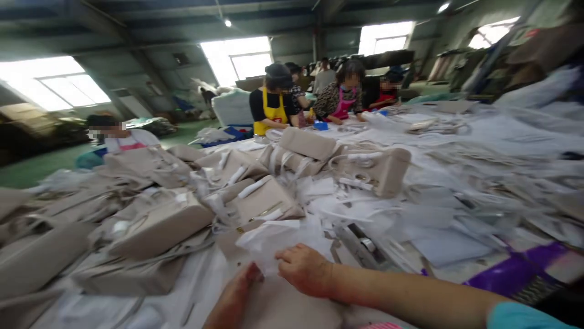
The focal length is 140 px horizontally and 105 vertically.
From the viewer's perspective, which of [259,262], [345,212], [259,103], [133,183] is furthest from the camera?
[259,103]

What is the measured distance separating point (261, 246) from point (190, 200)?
40.1cm

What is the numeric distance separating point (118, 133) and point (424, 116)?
325.0cm

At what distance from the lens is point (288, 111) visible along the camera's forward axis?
1.430 m

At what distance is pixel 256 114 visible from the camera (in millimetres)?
1352

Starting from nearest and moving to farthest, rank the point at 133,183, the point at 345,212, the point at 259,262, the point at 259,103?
the point at 259,262, the point at 345,212, the point at 133,183, the point at 259,103

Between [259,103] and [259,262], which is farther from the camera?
[259,103]

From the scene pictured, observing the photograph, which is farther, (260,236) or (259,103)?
(259,103)

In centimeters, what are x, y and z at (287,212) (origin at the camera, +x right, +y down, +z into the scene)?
(-0.6, 22.5, 51.0)

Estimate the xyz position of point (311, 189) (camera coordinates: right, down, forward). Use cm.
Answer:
(10.6, 15.6, 67.5)

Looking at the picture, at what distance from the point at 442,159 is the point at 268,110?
1.323 meters

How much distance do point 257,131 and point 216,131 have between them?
1.352 meters

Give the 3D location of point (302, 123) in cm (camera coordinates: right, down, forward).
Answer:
(17.5, -73.9, 191.8)

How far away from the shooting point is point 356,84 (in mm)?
1285

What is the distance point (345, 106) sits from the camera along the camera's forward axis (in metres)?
1.531

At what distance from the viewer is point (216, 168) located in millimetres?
813

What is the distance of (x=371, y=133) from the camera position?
3.762 ft

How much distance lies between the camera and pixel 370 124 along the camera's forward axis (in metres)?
1.347

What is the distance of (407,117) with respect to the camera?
1453 millimetres

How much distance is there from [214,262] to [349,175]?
0.676m

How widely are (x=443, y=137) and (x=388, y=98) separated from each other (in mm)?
1369

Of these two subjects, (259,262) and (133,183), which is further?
(133,183)

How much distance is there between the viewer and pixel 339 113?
165.0 cm
